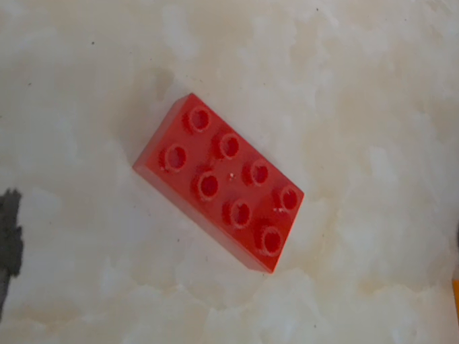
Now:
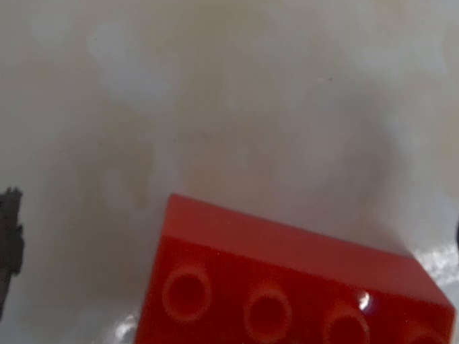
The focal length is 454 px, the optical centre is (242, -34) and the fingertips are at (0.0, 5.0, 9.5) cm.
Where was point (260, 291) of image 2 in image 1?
[230, 134]
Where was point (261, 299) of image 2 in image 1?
[229, 138]
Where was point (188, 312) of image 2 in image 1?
[198, 127]
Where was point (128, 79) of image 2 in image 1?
[175, 36]
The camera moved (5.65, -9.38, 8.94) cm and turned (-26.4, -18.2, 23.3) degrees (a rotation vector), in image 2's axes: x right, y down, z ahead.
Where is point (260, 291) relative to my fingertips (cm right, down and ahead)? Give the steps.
Match in image 1: (230, 134)
Lens distortion: small
Corrected for the turn = (230, 134) rotated by (26.4, 18.2, -23.3) degrees = (399, -114)
Disparity in y = -114 - 291 = -405 px
Pixels from centre = -114 - (-34) = -80 px
Depth = (focal length · move down - pixels from centre · move ahead) / disparity = (454 · (-9.38) - (-80) · 8.94) / (-405) = (-4258.52 - (-715.2)) / (-405) = -3543.32 / (-405) = 8.7 cm
Right of the camera ≈ 0.4 cm
Down from the camera ≈ 5.9 cm
From the fingertips = (right, down, depth) - fingertips = (0.4, 5.9, 8.7) - (0.0, 5.0, 9.5) = (0.4, 0.9, -0.8) cm
Between the fingers? yes
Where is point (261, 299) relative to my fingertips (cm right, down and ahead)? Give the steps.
Match in image 1: (229, 138)
Lens distortion: small
Corrected for the turn = (229, 138) rotated by (26.4, 18.2, -23.3) degrees = (400, -110)
Disparity in y = -110 - 299 = -409 px
Pixels from centre = -110 - (-34) = -76 px
Depth = (focal length · move down - pixels from centre · move ahead) / disparity = (454 · (-9.38) - (-76) · 8.94) / (-409) = (-4258.52 - (-679.44)) / (-409) = -3579.08 / (-409) = 8.8 cm
Right of the camera ≈ 0.4 cm
Down from the camera ≈ 6.0 cm
From the fingertips = (right, down, depth) - fingertips = (0.4, 6.0, 8.8) - (0.0, 5.0, 9.5) = (0.4, 1.0, -0.7) cm
Between the fingers? yes
